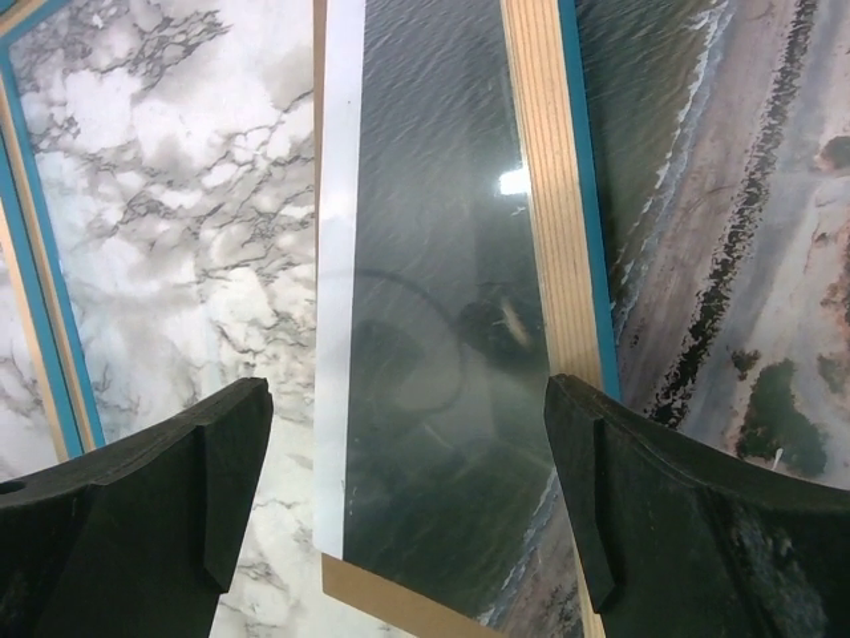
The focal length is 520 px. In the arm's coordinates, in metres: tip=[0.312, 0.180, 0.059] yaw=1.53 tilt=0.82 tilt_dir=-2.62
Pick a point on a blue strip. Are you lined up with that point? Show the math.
Blue strip: pixel (612, 378)
Going straight down, the gripper lands at: (468, 357)
Gap right in the picture: about 0.050 m
Gap up in the picture: about 0.001 m
Picture right, in the arm's axes = (cos(yaw), sin(yaw)) = (cos(1.53), sin(1.53)) = (0.041, 0.999)
Picture up, in the arm's axes = (-sin(yaw), cos(yaw)) = (-0.999, 0.041)
Move = gap right * picture right + gap up * picture up = 0.050 * (0.041, 0.999) + 0.001 * (-0.999, 0.041) = (0.001, 0.050) m
New position = tip + move = (0.312, 0.180) + (0.001, 0.050) = (0.313, 0.230) m
Length of the move = sqrt(0.001^2 + 0.050^2) = 0.050 m
Lined up (within 0.02 m)? 0.050 >= 0.02, so no
